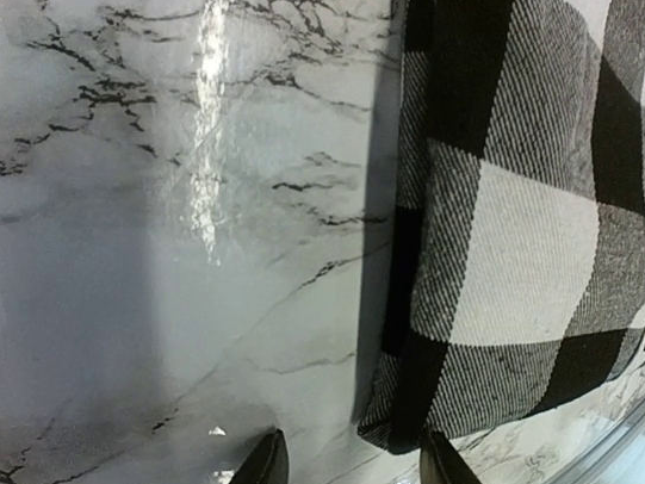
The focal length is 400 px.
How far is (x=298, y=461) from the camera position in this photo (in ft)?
0.327

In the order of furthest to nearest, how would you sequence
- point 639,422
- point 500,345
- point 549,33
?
point 639,422 > point 500,345 > point 549,33

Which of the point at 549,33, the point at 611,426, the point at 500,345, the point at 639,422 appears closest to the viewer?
the point at 549,33

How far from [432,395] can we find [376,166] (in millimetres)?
55

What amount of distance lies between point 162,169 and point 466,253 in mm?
61

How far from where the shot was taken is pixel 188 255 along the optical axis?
0.077 meters

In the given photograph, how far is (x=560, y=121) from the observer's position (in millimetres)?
70

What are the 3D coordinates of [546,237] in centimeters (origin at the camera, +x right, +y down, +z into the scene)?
(4.8, -0.1, 7.7)

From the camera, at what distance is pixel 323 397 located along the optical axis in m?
0.098

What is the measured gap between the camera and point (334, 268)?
0.302 ft

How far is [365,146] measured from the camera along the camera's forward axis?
89mm

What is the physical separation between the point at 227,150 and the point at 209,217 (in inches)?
0.53

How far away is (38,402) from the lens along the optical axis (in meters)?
0.068

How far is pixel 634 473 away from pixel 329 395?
0.544 metres

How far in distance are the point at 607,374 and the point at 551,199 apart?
0.084m

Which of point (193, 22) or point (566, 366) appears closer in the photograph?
point (193, 22)

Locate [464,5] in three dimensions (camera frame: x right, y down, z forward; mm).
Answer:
(28, -48, 68)

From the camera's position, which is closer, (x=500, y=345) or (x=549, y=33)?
(x=549, y=33)

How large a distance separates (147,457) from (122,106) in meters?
0.077

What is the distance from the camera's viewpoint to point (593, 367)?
0.339 ft

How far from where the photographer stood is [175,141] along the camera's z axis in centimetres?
7.2

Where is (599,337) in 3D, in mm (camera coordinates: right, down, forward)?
(82, 29, 98)
